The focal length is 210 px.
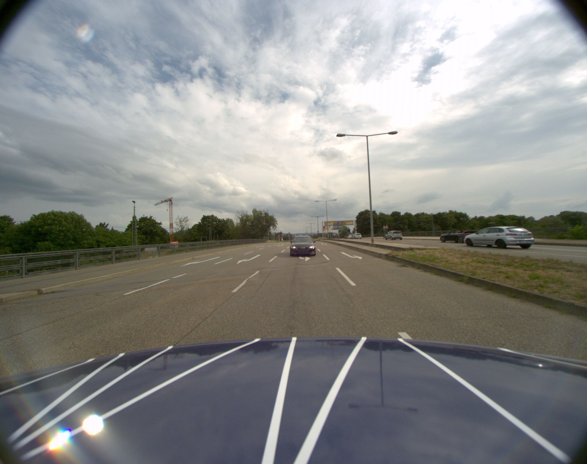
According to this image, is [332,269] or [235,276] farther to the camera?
[332,269]

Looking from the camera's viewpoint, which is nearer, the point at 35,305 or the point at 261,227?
the point at 35,305

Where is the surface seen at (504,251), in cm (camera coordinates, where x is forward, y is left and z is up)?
(1327, -1351, -111)

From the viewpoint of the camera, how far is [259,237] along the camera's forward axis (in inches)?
2441

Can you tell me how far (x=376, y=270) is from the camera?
9213mm

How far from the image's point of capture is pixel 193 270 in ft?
36.1

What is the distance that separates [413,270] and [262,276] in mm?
6351

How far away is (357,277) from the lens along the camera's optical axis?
26.1ft

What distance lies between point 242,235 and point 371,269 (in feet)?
187

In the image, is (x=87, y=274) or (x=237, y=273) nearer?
(x=237, y=273)

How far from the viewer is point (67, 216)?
5516 cm

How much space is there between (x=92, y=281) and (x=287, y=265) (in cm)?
818

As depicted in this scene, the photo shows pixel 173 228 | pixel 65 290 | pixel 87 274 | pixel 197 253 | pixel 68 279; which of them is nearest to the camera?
pixel 65 290

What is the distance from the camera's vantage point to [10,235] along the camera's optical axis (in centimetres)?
5214

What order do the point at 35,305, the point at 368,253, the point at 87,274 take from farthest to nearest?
the point at 368,253 → the point at 87,274 → the point at 35,305

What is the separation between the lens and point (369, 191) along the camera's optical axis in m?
18.8

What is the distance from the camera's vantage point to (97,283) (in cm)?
842

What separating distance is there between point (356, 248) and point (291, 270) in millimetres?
11202

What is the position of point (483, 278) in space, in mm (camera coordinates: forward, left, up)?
(6109, -5585, -1303)

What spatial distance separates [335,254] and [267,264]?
23.4 feet

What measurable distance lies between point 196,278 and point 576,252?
70.2 feet

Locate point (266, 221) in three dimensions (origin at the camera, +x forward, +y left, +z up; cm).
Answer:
(6285, 844, 395)

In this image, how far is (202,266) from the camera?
12.3 metres
